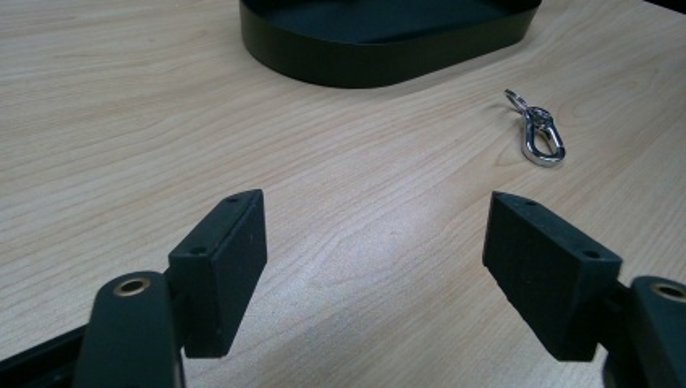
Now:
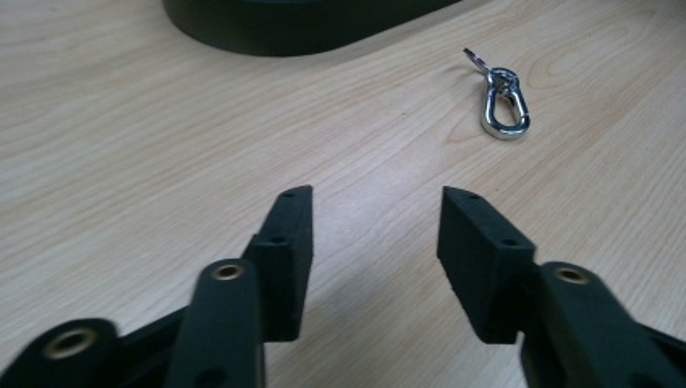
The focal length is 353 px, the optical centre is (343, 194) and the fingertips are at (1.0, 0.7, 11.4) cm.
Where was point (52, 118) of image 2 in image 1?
[163, 127]
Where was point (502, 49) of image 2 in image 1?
[532, 93]
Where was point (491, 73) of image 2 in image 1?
[529, 111]
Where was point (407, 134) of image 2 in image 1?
[462, 156]
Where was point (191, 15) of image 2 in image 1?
[267, 49]
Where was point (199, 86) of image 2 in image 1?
[282, 108]
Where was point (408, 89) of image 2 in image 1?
[458, 121]
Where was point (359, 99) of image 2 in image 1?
[418, 126]
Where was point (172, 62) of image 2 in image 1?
[256, 87]
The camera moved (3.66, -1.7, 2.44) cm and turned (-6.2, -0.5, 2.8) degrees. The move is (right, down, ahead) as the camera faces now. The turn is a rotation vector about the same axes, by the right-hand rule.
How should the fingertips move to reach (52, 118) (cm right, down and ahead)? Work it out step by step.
Match in image 1: (163, 127)
Lens distortion: small
Corrected for the turn = (163, 127) rotated by (6.2, 0.5, -2.8) degrees = (158, 96)
Shift in x = 158 - 52 = 106 px
Pixels from centre = 158 - 343 = -185 px
Depth = (focal length × move right - pixels from centre × move ahead) / shift = (353 × 3.66 - (-185) × 2.44) / 106 = (1291.98 - (-451.4)) / 106 = 1743.38 / 106 = 16.4 cm
Right of the camera ≈ -13.7 cm
Down from the camera ≈ -3.6 cm
Offset = (right, down, depth) - fingertips = (-13.7, -3.6, 16.4) - (1.0, 0.7, 11.4) = (-14.7, -4.3, 5.0) cm
Would closing now pinch that exact spot? no
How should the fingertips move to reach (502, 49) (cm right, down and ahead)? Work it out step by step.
Match in image 1: (532, 93)
Lens distortion: small
Corrected for the turn = (532, 93) rotated by (6.2, 0.5, -2.8) degrees = (537, 40)
Shift in x = 537 - 502 = 35 px
Pixels from centre = 537 - 343 = 194 px
Depth = (focal length × move right - pixels from centre × move ahead) / shift = (353 × 3.66 - 194 × 2.44) / 35 = (1291.98 - 473.36) / 35 = 818.62 / 35 = 23.4 cm
Right of the camera ≈ 10.6 cm
Down from the camera ≈ -9.7 cm
Offset = (right, down, depth) - fingertips = (10.6, -9.7, 23.4) - (1.0, 0.7, 11.4) = (9.6, -10.4, 12.0) cm
Would closing now pinch that exact spot? no
